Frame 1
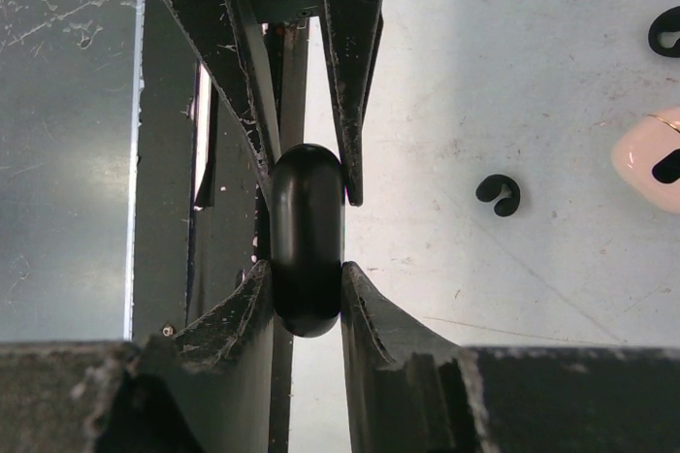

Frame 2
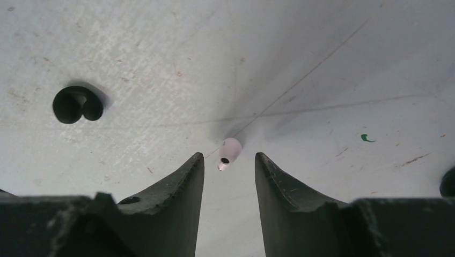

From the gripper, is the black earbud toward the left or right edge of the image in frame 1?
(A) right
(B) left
(A)
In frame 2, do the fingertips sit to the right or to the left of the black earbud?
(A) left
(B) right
(B)
